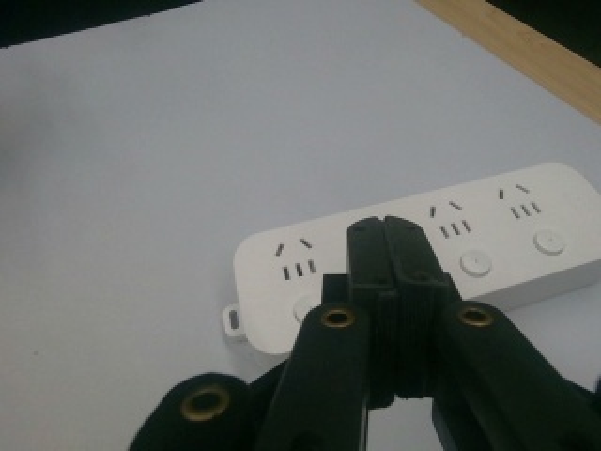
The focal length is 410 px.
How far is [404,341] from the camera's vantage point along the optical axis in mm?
75

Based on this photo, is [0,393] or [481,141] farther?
[481,141]

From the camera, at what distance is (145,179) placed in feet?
0.959

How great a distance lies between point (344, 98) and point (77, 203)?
0.209 m

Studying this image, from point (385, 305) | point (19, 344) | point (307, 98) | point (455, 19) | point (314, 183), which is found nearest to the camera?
point (385, 305)

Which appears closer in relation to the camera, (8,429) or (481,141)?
(8,429)

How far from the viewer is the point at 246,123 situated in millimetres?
321

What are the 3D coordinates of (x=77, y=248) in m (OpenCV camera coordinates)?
(-0.134, 0.014, 0.260)

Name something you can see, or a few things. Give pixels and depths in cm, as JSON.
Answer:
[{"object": "power strip", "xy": [504, 248], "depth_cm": 19.7}]

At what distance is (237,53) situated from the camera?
382 millimetres

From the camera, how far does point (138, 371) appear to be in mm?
212

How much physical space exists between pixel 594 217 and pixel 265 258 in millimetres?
175

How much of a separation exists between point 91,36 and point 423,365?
0.456 metres

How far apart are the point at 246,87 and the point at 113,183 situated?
13.3cm

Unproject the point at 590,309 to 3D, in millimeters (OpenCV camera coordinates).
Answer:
(158, 45, 207)

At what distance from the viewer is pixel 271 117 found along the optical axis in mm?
323

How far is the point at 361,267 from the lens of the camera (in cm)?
8.2

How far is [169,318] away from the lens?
22.7 centimetres
